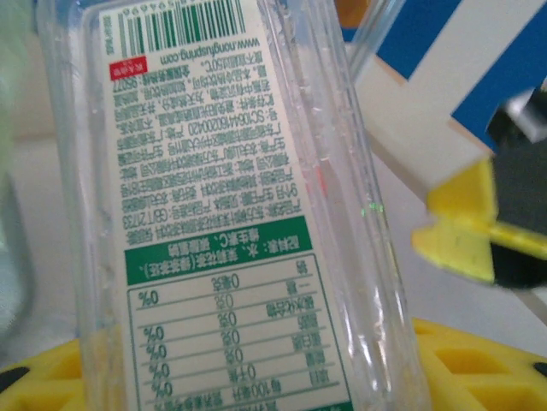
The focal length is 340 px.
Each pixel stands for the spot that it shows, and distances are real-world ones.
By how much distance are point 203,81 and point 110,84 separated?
0.02 meters

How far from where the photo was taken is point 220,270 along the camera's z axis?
0.06m

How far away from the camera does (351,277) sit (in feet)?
0.21

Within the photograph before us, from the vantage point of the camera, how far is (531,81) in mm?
520

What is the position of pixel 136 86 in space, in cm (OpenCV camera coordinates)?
(-2.9, -2.5, 7.1)

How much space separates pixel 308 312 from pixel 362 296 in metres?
0.01

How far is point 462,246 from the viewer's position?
0.840 feet

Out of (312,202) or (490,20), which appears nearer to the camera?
(312,202)

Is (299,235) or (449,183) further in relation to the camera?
(449,183)

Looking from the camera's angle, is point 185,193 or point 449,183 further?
point 449,183

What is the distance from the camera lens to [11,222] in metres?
0.36

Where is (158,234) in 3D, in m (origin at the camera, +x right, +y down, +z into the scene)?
(-0.022, 0.006, 0.065)

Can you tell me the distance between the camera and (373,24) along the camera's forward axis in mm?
670

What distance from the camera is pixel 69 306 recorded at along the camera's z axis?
329 mm

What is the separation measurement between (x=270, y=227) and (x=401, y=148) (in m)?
0.72

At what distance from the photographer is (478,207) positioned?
0.546ft

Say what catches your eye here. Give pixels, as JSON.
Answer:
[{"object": "clear bottle", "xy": [232, 214]}]

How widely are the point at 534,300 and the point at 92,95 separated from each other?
72.2 centimetres
